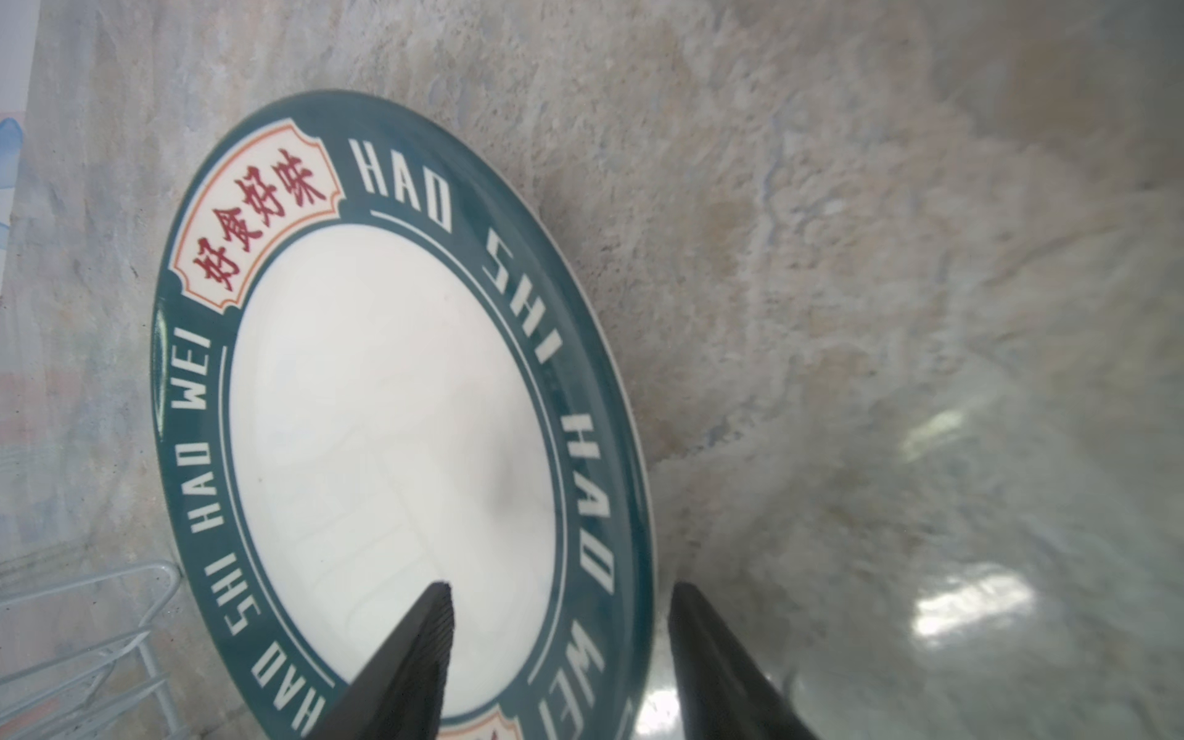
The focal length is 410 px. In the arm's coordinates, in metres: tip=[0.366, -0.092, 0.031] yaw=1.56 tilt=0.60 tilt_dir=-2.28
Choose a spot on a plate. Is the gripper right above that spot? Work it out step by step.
Plate: pixel (396, 435)
Where the gripper would land: (560, 600)
Error right in the picture ≈ -0.056 m
Error up in the picture ≈ 0.029 m
Picture right, in the arm's axes = (cos(yaw), sin(yaw)) = (cos(1.56), sin(1.56)) = (0.011, 1.000)
Picture up, in the arm's axes = (-sin(yaw), cos(yaw)) = (-1.000, 0.011)
Move = error right × picture right + error up × picture up = -0.056 × (0.011, 1.000) + 0.029 × (-1.000, 0.011) = (-0.030, -0.056) m
Goal = tip + move = (0.366, -0.092) + (-0.030, -0.056) = (0.336, -0.148) m
Distance to move = √((-0.030)² + (-0.056)²) = 0.064 m
Lined up (within 0.02 m)? 0.064 ≥ 0.02, so no
